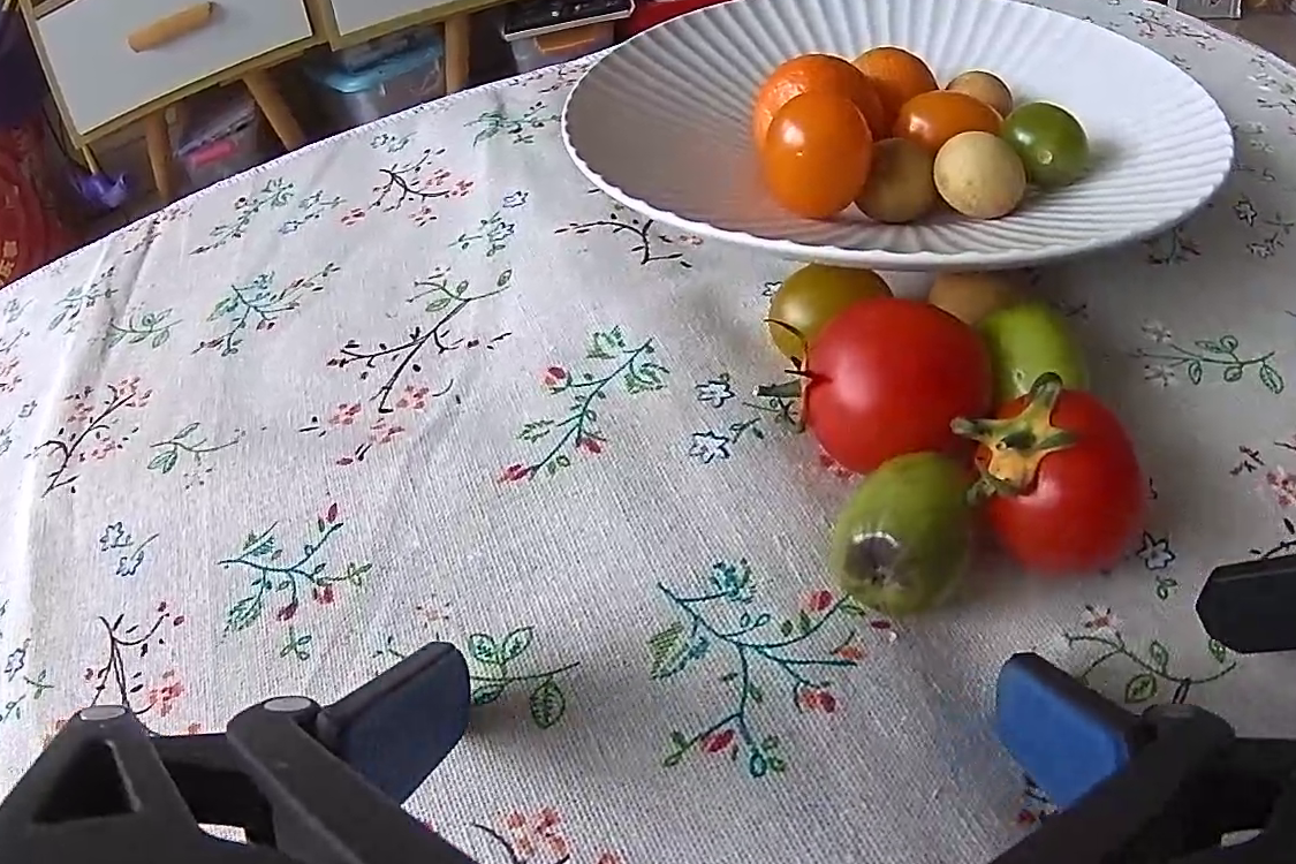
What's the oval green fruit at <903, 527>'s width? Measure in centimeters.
Something like 2.6 cm.
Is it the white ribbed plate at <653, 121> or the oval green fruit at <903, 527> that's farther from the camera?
It's the white ribbed plate.
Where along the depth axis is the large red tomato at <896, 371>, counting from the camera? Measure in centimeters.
The large red tomato at <896, 371> sits about 17.3 cm away.
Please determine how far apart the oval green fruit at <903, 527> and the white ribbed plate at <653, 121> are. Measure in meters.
Somewhere around 0.179 m.
